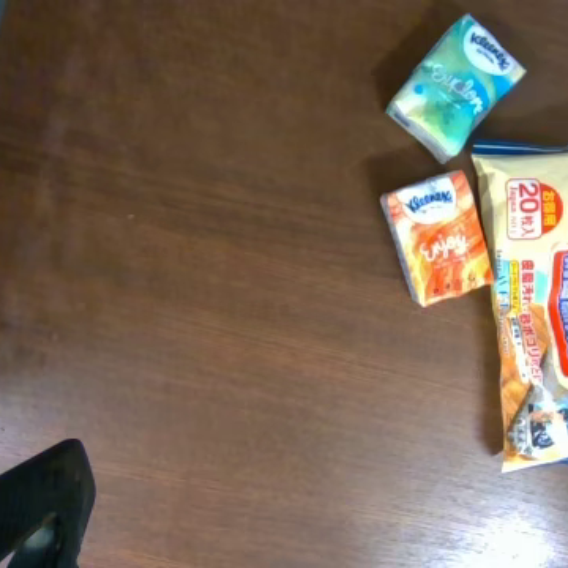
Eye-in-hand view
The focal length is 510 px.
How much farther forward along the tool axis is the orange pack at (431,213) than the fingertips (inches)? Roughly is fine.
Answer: Around 9 inches.
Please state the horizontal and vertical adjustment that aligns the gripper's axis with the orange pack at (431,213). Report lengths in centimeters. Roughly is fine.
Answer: Right by 5 centimeters / down by 3 centimeters.
